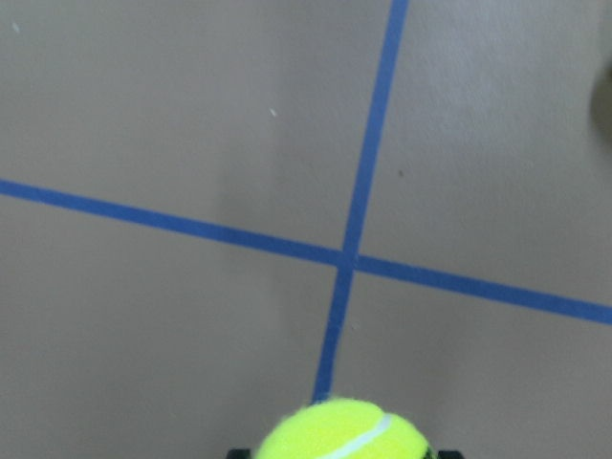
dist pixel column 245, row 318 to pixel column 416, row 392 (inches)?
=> 4.4 inches
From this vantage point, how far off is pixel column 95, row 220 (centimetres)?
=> 29.4 centimetres
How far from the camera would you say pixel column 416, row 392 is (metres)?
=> 0.258 metres
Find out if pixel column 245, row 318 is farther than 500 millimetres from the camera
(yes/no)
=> no
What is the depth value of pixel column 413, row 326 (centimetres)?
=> 26.1 centimetres
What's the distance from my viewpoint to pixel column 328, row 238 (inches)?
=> 10.7 inches
